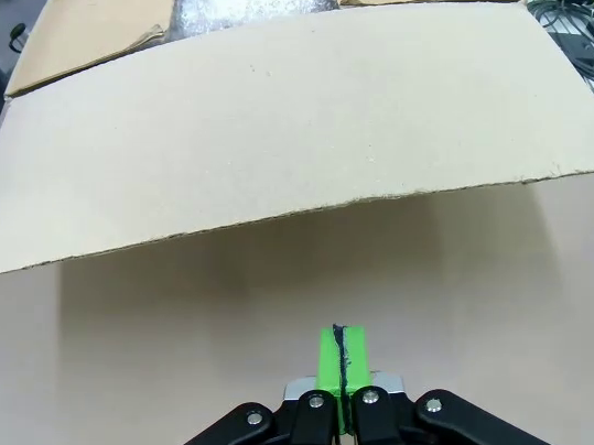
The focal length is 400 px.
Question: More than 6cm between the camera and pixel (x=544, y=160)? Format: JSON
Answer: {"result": true}

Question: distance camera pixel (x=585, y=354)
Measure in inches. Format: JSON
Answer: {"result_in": 8.1}

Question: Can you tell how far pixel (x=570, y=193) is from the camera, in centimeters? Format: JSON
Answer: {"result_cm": 25.0}

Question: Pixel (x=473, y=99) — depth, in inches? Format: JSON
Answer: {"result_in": 6.0}

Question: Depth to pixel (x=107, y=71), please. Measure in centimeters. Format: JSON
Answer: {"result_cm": 19.4}

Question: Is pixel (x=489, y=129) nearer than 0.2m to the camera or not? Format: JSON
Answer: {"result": true}

